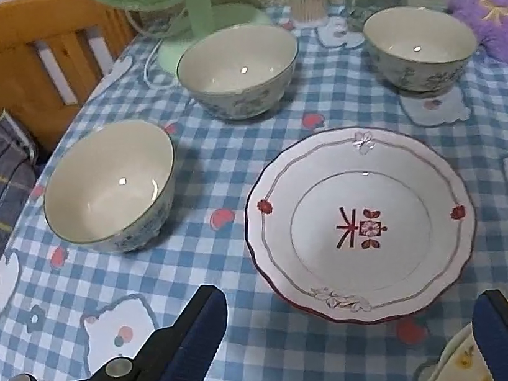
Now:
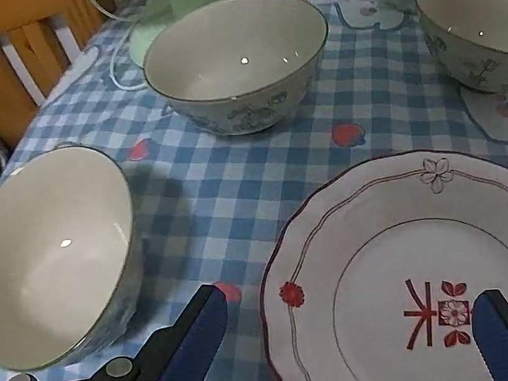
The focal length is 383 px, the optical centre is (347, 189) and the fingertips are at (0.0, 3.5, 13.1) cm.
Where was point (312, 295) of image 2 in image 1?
[277, 209]
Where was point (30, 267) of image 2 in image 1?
[93, 199]
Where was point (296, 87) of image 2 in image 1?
[276, 87]
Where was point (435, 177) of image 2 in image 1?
[362, 143]
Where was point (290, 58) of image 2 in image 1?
[275, 68]
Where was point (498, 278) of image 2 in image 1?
[404, 209]
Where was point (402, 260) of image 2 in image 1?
[337, 195]
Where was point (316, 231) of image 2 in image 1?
[282, 173]
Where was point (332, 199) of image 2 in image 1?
[292, 156]
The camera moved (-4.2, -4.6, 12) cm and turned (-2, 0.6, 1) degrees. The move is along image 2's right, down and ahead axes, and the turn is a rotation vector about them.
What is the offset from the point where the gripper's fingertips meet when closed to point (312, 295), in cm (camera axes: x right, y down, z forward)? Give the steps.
Match in image 1: (277, 209)
Lens distortion: small
Without the rotation = (277, 209) rotated by (2, -0.6, -1) degrees = (273, 197)
Shift in y = 197 - 295 = -98 px
Pixels from centre = 197 - 189 = 8 px
Depth = (focal length * move down - pixels from centre * move ahead) / shift = (383 * (-4.6) - 8 * 12) / (-98) = (-1761.8 - 96) / (-98) = -1857.8 / (-98) = 19.0 cm
Right of the camera ≈ -1.8 cm
Down from the camera ≈ 5.4 cm
From the fingertips = (right, down, depth) - fingertips = (-1.8, 5.4, 19.0) - (0.0, 3.5, 13.1) = (-1.8, 1.9, 5.9) cm
Is that point where the fingertips would close? no
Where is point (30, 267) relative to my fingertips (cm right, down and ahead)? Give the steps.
Match in image 1: (93, 199)
Lens distortion: too large to triangulate
Depth by eye ≈ 17.0 cm
Right of the camera ≈ -19.3 cm
Down from the camera ≈ 4.8 cm
From the fingertips = (right, down, depth) - fingertips = (-19.3, 4.8, 17.0) - (0.0, 3.5, 13.1) = (-19.3, 1.3, 3.9) cm
Is that point where the fingertips would close? no
